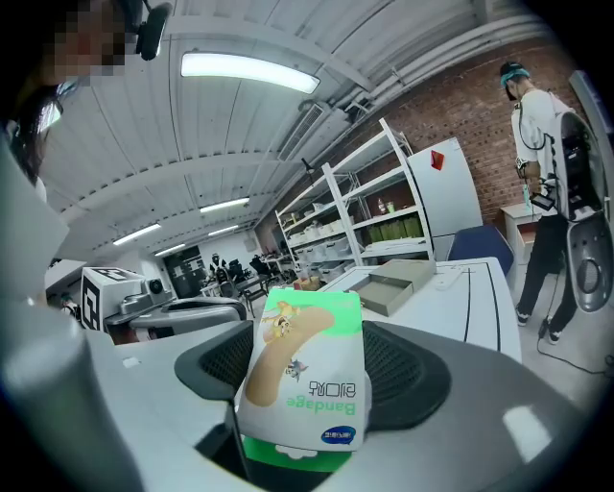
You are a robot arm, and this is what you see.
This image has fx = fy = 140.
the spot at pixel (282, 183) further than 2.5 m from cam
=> Yes
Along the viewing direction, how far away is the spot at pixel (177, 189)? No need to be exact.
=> 2.2 m from the camera.
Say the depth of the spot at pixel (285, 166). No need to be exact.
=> 3.2 m.
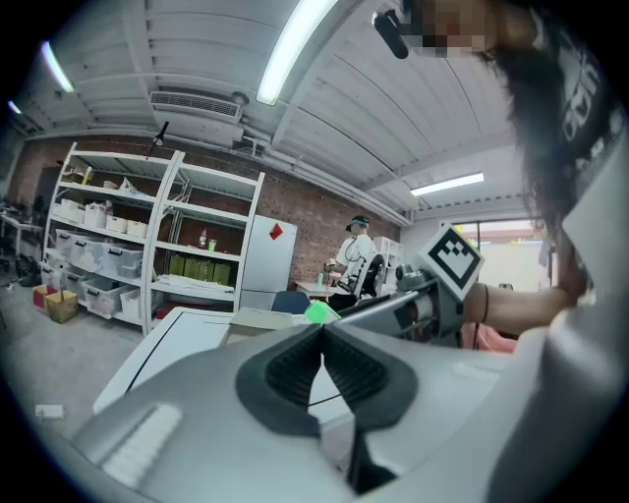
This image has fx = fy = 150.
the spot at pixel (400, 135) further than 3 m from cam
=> No
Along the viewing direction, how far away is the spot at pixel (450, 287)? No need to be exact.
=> 0.1 m from the camera.
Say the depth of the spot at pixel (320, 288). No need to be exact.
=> 2.1 m.
